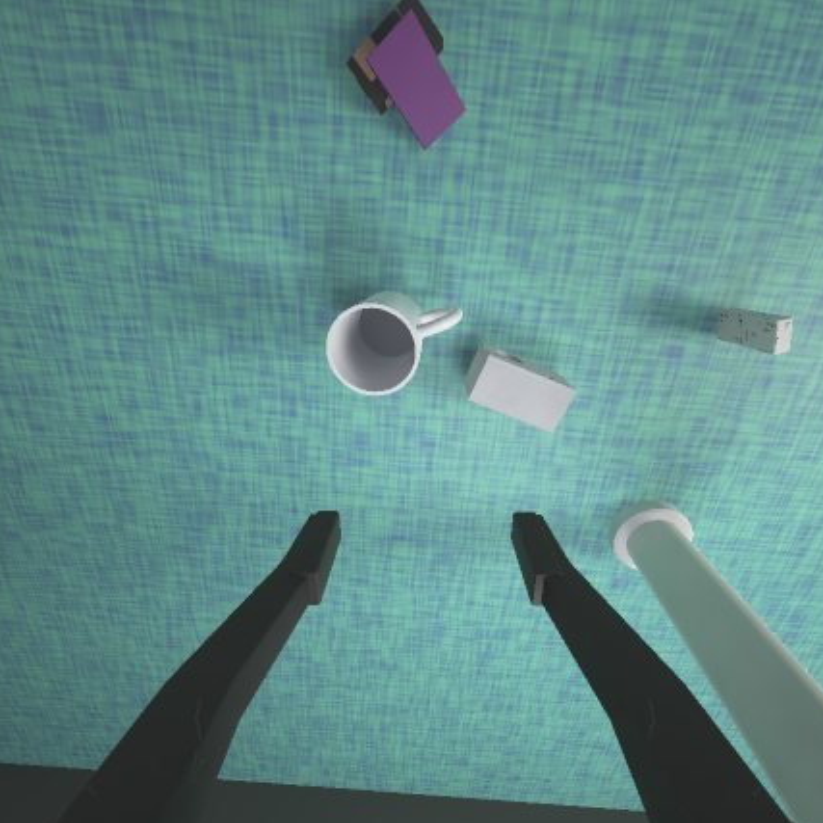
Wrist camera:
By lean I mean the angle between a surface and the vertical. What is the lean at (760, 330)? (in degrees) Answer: 0
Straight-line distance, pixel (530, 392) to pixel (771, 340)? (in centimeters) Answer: 19.8
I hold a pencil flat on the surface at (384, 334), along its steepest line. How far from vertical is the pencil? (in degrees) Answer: 90
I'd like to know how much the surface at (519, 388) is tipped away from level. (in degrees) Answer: 0
